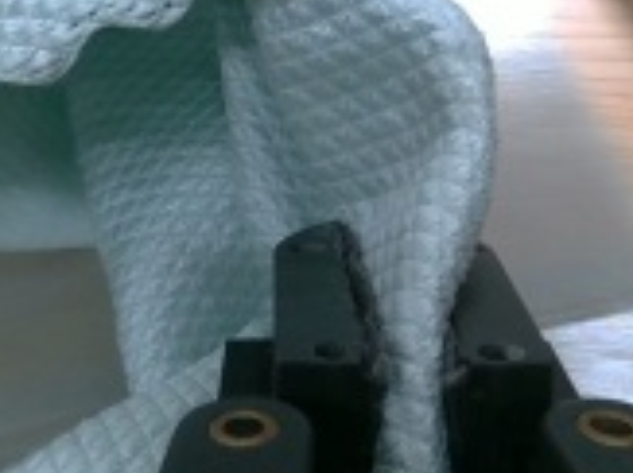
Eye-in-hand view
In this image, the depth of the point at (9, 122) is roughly 114 mm.
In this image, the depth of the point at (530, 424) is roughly 76 mm.
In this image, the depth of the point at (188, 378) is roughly 97 mm.
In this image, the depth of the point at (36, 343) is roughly 132 mm.
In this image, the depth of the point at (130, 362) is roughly 104 mm.
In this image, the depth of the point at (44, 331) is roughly 133 mm.
